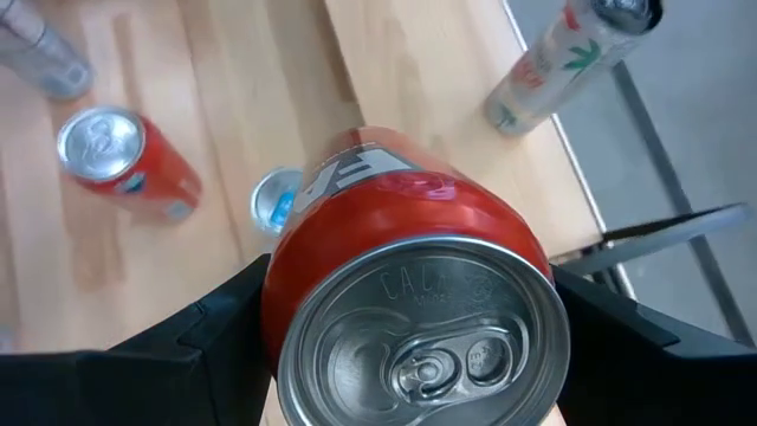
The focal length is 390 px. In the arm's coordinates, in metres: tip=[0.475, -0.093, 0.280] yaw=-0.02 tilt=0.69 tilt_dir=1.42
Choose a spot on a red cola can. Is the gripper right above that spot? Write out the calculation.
Red cola can: pixel (414, 314)
Going straight down, the gripper lands at: (413, 275)
Offset right in the picture ≈ -0.009 m
Offset up in the picture ≈ -0.013 m
Picture right, in the arm's axes = (cos(yaw), sin(yaw)) = (cos(-0.02), sin(-0.02)) = (1.000, -0.020)
Picture up, in the arm's axes = (-sin(yaw), cos(yaw)) = (0.020, 1.000)
Move = offset right × picture right + offset up × picture up = -0.009 × (1.000, -0.020) + (-0.013) × (0.020, 1.000) = (-0.009, -0.013) m
Goal = tip + move = (0.475, -0.093) + (-0.009, -0.013) = (0.466, -0.106) m
Distance to move = √((-0.009)² + (-0.013)²) = 0.016 m
Lined up (within 0.02 m)? 0.016 < 0.02, so yes
